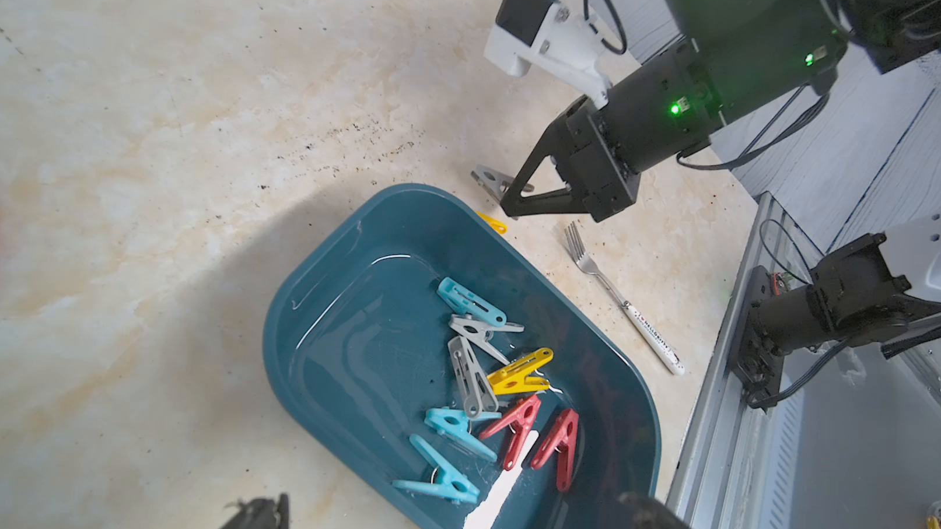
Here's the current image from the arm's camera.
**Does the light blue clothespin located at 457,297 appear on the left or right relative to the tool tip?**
That's right.

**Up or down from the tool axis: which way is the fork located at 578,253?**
For pointing at the fork located at 578,253, the required vertical shift in the gripper's frame is down.

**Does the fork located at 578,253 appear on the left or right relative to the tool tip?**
That's right.

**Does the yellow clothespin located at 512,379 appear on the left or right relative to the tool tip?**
That's right.

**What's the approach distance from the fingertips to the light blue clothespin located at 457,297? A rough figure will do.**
Still 19 centimeters.

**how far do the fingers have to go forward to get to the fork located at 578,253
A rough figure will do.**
30 centimeters more.

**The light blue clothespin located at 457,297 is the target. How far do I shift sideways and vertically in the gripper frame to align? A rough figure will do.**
You'd move 1 centimeter to the right and 5 centimeters down.

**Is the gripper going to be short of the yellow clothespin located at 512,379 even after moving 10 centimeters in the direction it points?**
yes

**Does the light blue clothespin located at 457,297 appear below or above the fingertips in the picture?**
The light blue clothespin located at 457,297 appears above the fingertips in the picture.

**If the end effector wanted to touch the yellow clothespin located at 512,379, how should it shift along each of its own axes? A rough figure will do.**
The fingertips will meet the yellow clothespin located at 512,379 after a gripper-frame move of 5 centimeters right, 10 centimeters down and 16 centimeters forward.

